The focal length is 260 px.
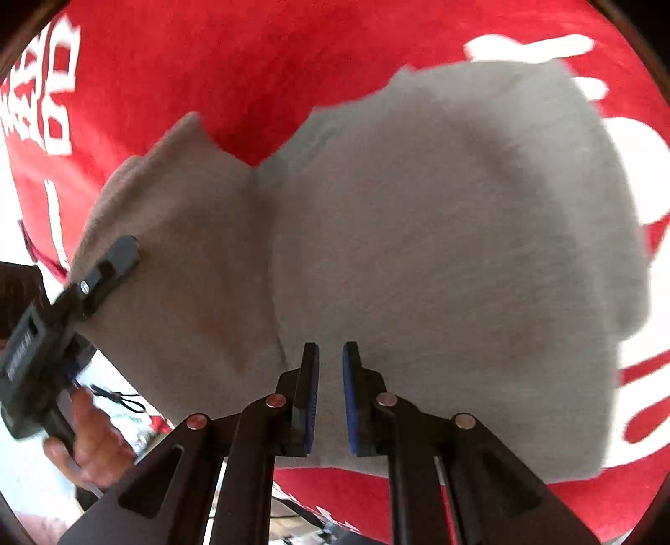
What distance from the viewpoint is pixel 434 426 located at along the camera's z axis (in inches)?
2.37

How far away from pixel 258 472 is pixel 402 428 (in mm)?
37

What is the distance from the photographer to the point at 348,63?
0.17 meters

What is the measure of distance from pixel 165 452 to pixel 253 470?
1.10 inches

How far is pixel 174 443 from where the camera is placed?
0.05 meters

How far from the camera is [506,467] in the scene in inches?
1.59

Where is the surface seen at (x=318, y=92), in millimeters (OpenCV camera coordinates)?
(-10, -187, 202)

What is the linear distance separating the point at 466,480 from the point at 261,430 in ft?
0.17

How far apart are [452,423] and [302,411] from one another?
0.04m

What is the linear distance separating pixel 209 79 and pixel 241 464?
0.29m

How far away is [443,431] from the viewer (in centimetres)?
5.8

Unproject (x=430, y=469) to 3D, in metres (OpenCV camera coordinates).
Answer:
(0.022, 0.041, 0.042)

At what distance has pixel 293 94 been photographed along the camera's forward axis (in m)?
0.21

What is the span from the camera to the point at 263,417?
0.06m

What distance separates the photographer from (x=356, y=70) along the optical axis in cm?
17.6

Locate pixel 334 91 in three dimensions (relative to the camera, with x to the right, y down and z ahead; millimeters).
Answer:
(6, -185, 198)

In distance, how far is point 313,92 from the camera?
0.663 feet

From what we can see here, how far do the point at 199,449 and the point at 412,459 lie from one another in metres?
0.05
